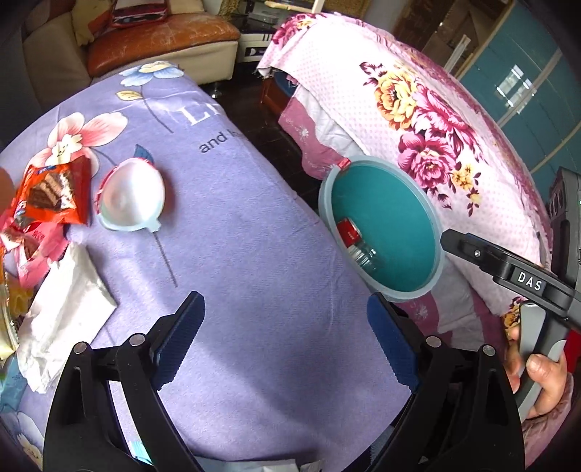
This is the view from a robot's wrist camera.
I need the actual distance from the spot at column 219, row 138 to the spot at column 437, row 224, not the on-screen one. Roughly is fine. That's roughly 36 cm.
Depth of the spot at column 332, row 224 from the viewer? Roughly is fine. 26 cm, roughly.
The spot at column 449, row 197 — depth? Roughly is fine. Maybe 34 cm.
